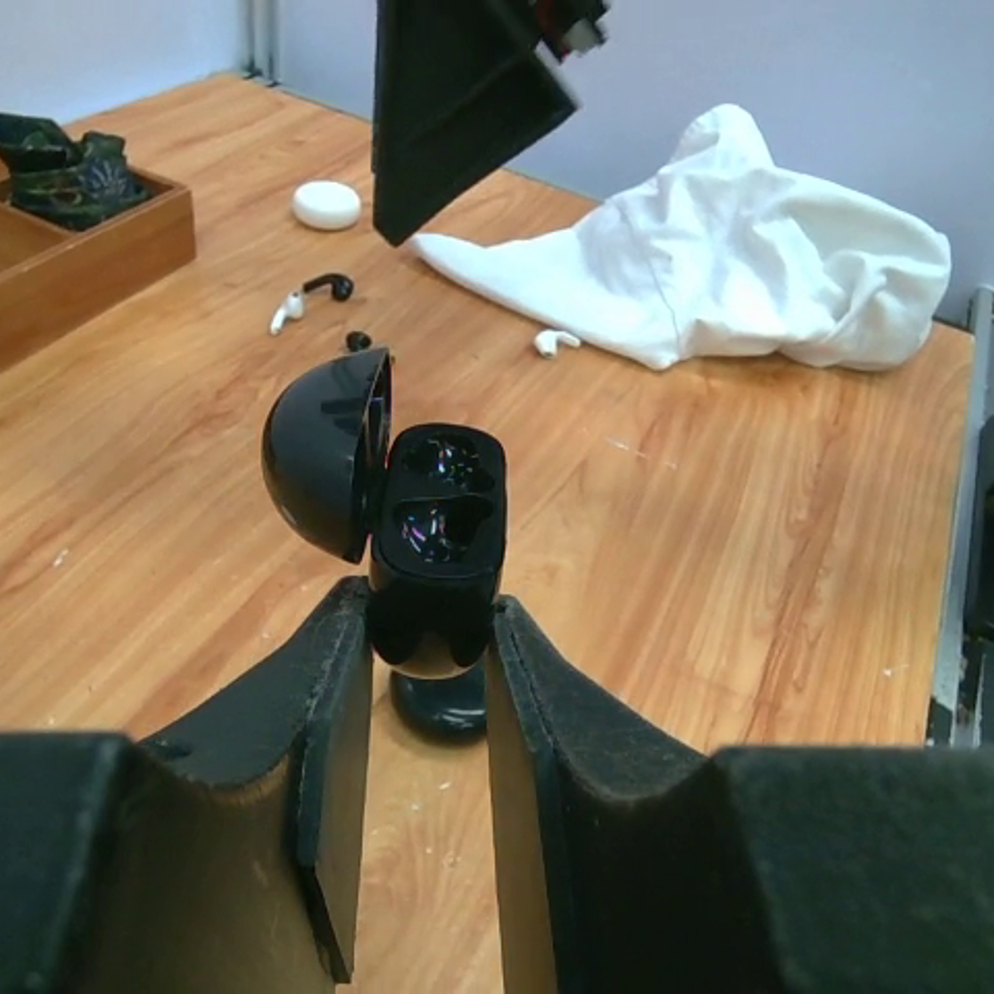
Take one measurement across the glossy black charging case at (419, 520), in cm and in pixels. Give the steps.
Physical size: about 4.7 cm
Edges: (314, 369), (490, 623)
Size in the image = sqrt((490 - 314)^2 + (623 - 369)^2) = 309 px
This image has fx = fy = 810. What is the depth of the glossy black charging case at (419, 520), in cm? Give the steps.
Distance = focal length * physical size / size in the image = 810 * 4.7 / 309 = 12.3 cm
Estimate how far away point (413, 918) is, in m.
0.262
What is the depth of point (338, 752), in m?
0.093
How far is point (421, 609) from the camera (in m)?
0.116
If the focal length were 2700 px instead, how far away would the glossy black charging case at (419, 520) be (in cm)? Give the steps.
Distance = focal length * physical size / size in the image = 2700 * 4.7 / 309 = 41.1 cm
